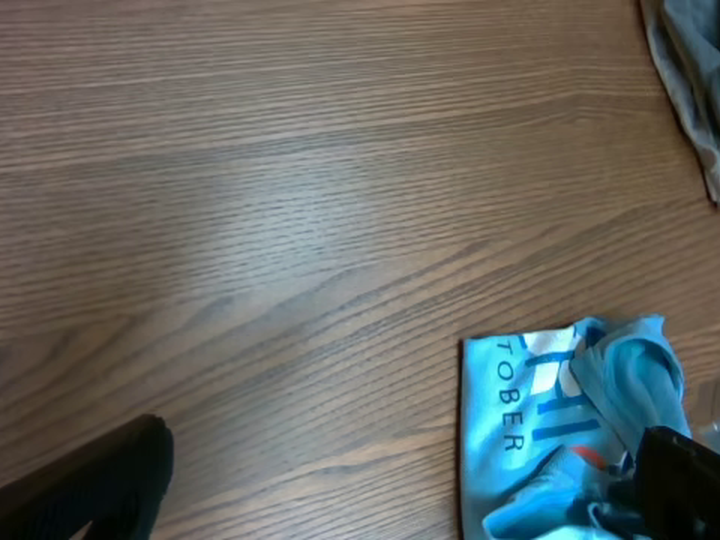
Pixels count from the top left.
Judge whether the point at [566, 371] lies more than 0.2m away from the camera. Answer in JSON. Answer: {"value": true}
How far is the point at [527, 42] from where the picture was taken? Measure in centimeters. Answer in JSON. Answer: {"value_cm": 37.4}
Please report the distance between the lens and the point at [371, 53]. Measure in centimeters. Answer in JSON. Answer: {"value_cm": 33.9}
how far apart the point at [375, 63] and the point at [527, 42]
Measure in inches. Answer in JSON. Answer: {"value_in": 5.2}
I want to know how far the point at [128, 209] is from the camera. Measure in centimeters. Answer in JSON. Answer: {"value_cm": 29.6}
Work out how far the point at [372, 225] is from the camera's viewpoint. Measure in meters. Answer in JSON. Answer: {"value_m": 0.337}
